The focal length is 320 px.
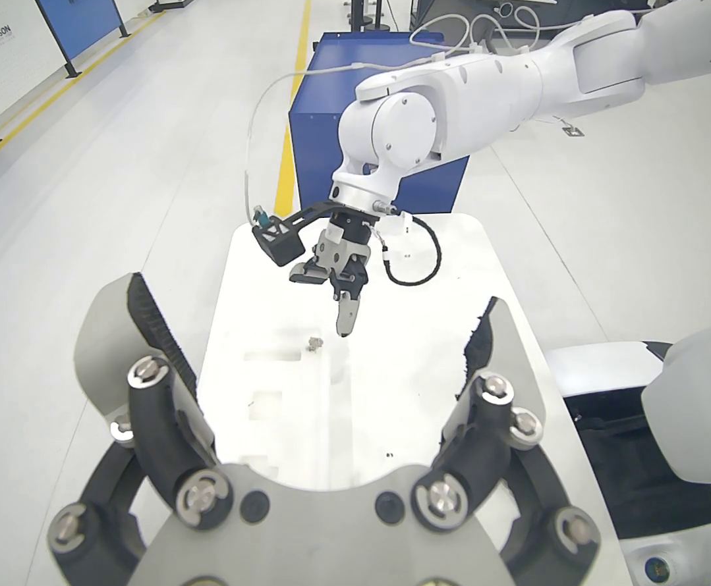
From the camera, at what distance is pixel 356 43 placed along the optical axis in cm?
99.1

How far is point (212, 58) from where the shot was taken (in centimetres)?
301.9

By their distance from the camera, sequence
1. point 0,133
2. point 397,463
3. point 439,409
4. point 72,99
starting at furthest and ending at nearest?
point 72,99 → point 0,133 → point 439,409 → point 397,463

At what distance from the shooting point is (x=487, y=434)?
0.078 metres

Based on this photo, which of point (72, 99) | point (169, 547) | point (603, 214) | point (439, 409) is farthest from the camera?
point (72, 99)

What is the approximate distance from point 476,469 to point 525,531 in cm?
2.0

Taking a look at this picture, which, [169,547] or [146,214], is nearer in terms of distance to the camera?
[169,547]

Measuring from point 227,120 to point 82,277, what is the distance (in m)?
1.577

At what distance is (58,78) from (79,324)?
3.482 metres

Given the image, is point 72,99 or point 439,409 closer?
point 439,409

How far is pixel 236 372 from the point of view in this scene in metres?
0.500

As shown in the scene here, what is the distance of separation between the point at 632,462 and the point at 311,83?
3.934 ft

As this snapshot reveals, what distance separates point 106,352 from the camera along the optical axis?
0.081 metres

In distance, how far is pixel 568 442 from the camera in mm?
486

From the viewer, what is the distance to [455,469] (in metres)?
0.071

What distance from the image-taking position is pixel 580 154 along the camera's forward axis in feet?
6.983

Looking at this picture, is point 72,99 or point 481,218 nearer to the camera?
point 481,218

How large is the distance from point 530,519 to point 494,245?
170.2 centimetres

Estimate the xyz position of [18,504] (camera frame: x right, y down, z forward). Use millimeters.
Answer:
(-1062, 677, 828)

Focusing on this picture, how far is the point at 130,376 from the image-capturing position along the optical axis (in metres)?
0.078

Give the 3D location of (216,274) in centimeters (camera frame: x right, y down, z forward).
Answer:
(-64.5, -8.7, 141.2)

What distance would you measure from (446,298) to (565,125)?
252.0cm

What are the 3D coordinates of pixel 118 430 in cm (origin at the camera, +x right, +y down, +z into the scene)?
(-6.2, 3.7, 7.6)
